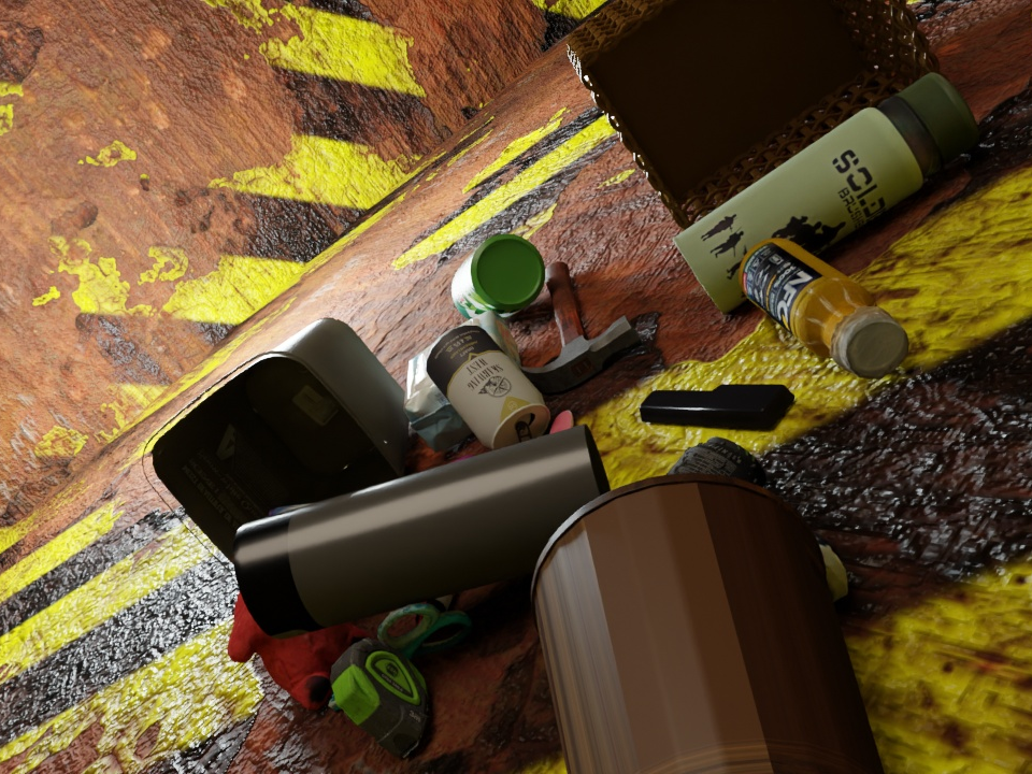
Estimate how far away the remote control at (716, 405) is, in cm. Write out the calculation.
Edge pixels: (639, 407), (790, 407)
Physical size across the line of sight ≈ 10.5 cm
Apparent size = 790 - 639 = 151 px
Focal length ≈ 990 px
Distance from the camera = focal length · physical size / apparent size = 990 · 10.5 / 151 = 68.8 cm
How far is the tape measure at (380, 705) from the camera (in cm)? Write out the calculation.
Edge pixels: (335, 662), (424, 737)
Physical size across the line of sight ≈ 7.3 cm
Apparent size = √((424 - 335)² + (737 - 662)²) = 116 px
Distance from the camera = focal length · physical size / apparent size = 990 · 7.3 / 116 = 62.3 cm
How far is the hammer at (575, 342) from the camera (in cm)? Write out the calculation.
Edge pixels: (547, 266), (635, 345)
Physical size across the line of sight ≈ 12.0 cm
Apparent size = √((635 - 547)² + (345 - 266)²) = 118 px
Distance from the camera = focal length · physical size / apparent size = 990 · 12.0 / 118 = 100.7 cm
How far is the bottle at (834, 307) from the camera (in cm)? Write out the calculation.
Edge pixels: (747, 252), (899, 365)
Physical size across the line of sight ≈ 12.7 cm
Apparent size = √((899 - 747)² + (365 - 252)²) = 189 px
Distance from the camera = focal length · physical size / apparent size = 990 · 12.7 / 189 = 66.5 cm
